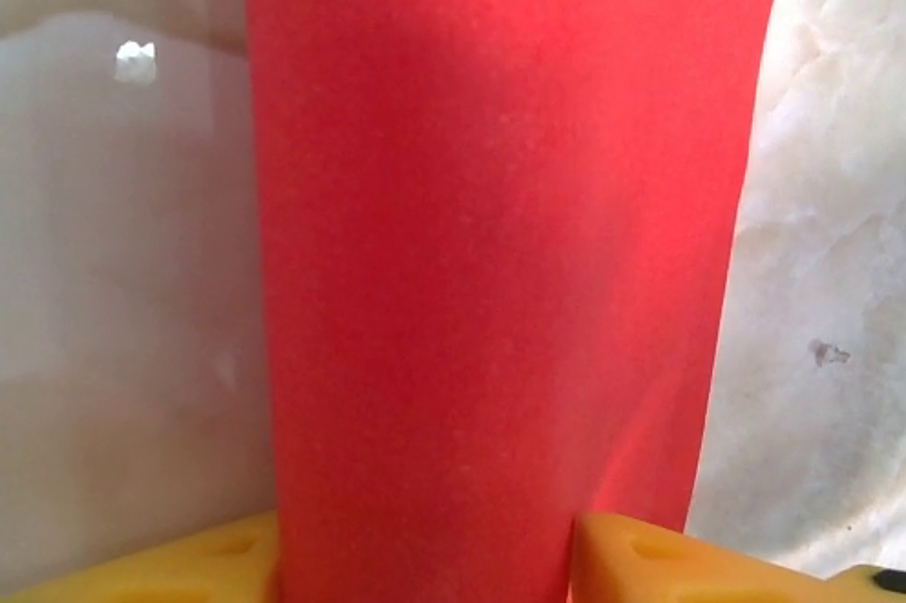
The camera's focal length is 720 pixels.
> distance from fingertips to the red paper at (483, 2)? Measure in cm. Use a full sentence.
The red paper at (483, 2) lies roughly 6.7 centimetres from the fingertips.
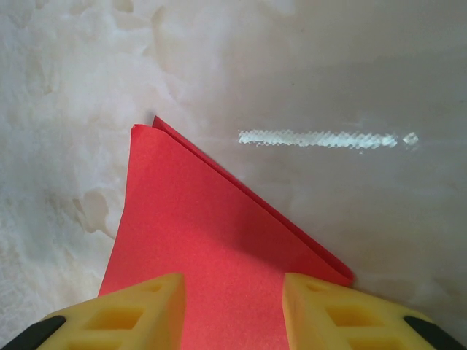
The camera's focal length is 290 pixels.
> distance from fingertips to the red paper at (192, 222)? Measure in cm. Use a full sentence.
The red paper at (192, 222) lies roughly 3.1 centimetres from the fingertips.
